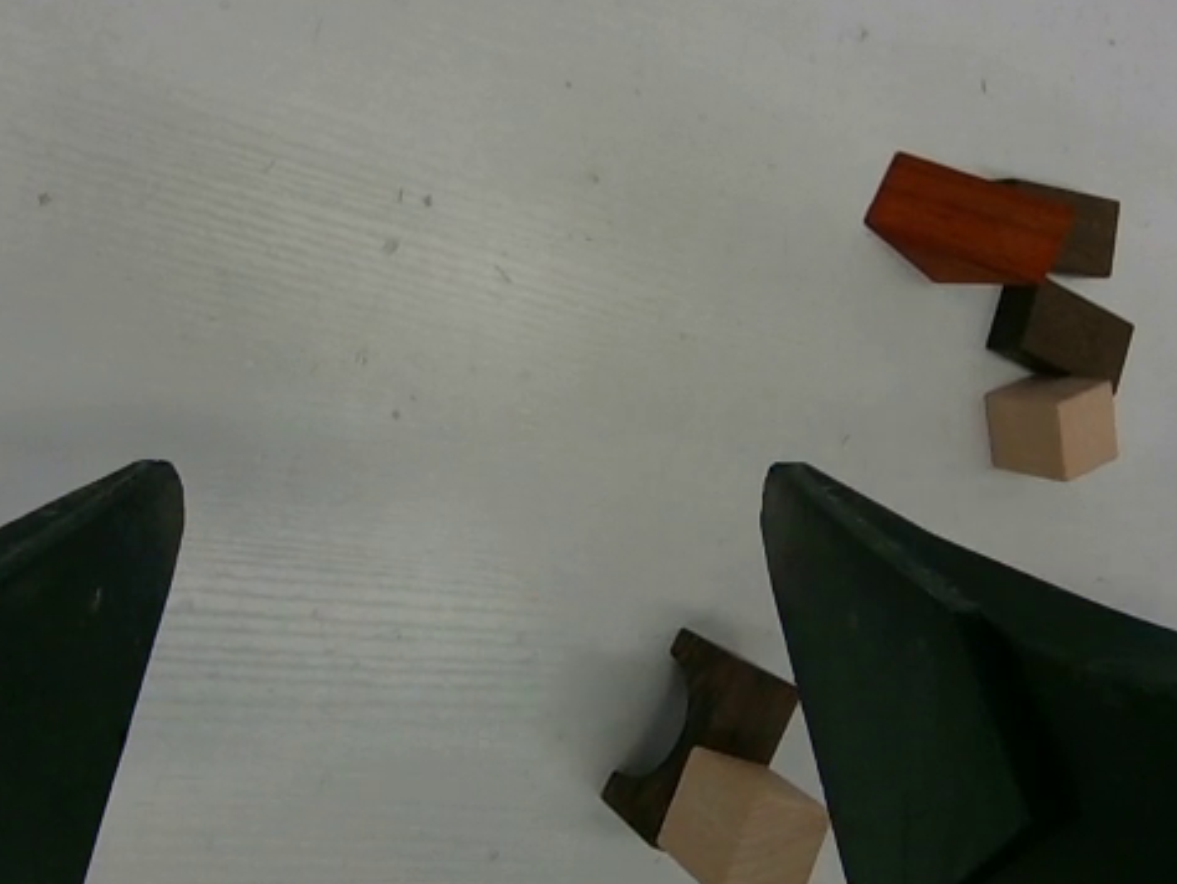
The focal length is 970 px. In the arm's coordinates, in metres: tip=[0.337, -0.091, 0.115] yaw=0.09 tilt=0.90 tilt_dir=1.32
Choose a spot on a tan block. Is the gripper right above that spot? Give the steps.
Tan block: pixel (743, 828)
Where the gripper would land: (301, 458)
Offset right in the image ≈ 0.110 m
Offset up in the image ≈ -0.098 m
Image right, in the arm's axes = (cos(yaw), sin(yaw)) = (cos(0.09), sin(0.09)) = (0.996, 0.090)
Image up, in the arm's axes = (-sin(yaw), cos(yaw)) = (-0.090, 0.996)
Move = offset right * image right + offset up * image up = 0.110 * (0.996, 0.090) + (-0.098) * (-0.090, 0.996) = (0.118, -0.088) m
New position = tip + move = (0.337, -0.091) + (0.118, -0.088) = (0.455, -0.179) m
Length of the move = sqrt(0.118^2 + (-0.088)^2) = 0.147 m
Lined up (within 0.02 m)? 0.147 >= 0.02, so no
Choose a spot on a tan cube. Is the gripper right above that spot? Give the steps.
Tan cube: pixel (1054, 425)
Where the gripper would land: (301, 458)
Offset right in the image ≈ 0.260 m
Offset up in the image ≈ 0.006 m
Image right, in the arm's axes = (cos(yaw), sin(yaw)) = (cos(0.09), sin(0.09)) = (0.996, 0.090)
Image up, in the arm's axes = (-sin(yaw), cos(yaw)) = (-0.090, 0.996)
Move = offset right * image right + offset up * image up = 0.260 * (0.996, 0.090) + 0.006 * (-0.090, 0.996) = (0.258, 0.029) m
New position = tip + move = (0.337, -0.091) + (0.258, 0.029) = (0.595, -0.062) m
Length of the move = sqrt(0.258^2 + 0.029^2) = 0.260 m
Lined up (within 0.02 m)? 0.260 >= 0.02, so no
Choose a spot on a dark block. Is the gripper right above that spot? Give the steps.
Dark block: pixel (1054, 331)
Where the gripper would land: (301, 458)
Offset right in the image ≈ 0.273 m
Offset up in the image ≈ 0.040 m
Image right, in the arm's axes = (cos(yaw), sin(yaw)) = (cos(0.09), sin(0.09)) = (0.996, 0.090)
Image up, in the arm's axes = (-sin(yaw), cos(yaw)) = (-0.090, 0.996)
Move = offset right * image right + offset up * image up = 0.273 * (0.996, 0.090) + 0.040 * (-0.090, 0.996) = (0.268, 0.064) m
New position = tip + move = (0.337, -0.091) + (0.268, 0.064) = (0.605, -0.027) m
Length of the move = sqrt(0.268^2 + 0.064^2) = 0.276 m
Lined up (within 0.02 m)? 0.276 >= 0.02, so no
